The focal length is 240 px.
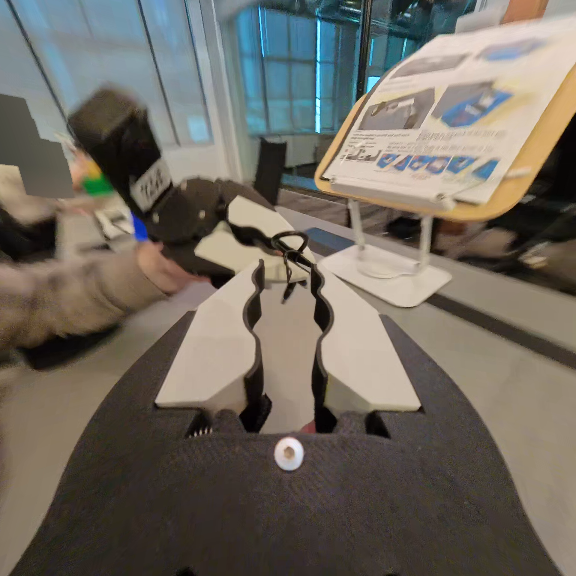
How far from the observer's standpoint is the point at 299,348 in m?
0.352

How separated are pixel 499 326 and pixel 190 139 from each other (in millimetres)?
5700

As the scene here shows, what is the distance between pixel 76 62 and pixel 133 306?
17.392 ft

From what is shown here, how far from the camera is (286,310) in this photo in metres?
0.424

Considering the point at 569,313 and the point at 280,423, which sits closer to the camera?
the point at 280,423

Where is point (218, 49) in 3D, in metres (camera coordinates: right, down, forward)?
(-1.161, -3.968, 4.023)

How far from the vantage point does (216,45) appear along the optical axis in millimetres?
4021

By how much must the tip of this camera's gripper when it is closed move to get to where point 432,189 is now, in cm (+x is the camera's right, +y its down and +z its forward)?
(20.7, -12.7, 19.4)

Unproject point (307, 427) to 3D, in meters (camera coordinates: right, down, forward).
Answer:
(0.021, 0.151, 0.260)

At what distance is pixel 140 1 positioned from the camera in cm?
356.7

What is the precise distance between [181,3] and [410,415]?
20.218 ft

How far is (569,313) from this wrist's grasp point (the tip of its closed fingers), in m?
0.501

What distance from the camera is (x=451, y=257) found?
2.128 m

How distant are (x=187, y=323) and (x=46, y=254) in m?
2.514

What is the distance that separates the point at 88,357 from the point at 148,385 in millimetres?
403

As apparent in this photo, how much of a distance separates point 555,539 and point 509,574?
26.7 centimetres

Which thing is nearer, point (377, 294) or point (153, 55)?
point (377, 294)

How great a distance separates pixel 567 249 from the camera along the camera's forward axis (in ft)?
7.066

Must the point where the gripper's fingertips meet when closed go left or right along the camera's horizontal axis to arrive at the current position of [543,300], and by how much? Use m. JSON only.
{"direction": "right", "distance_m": 0.432}

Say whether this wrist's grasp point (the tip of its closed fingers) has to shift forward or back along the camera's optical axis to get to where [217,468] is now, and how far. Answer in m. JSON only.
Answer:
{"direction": "back", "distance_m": 0.105}

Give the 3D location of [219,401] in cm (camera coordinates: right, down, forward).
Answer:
(-1.8, 3.0, 6.4)

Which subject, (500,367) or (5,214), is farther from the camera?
(5,214)

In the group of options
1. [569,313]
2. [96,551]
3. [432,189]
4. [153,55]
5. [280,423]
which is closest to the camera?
[96,551]

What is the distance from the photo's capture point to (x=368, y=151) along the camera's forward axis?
44.0cm

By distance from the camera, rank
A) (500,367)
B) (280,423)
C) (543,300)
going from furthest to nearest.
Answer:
(543,300)
(500,367)
(280,423)

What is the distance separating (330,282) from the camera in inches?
4.45

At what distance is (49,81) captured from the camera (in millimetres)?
3363
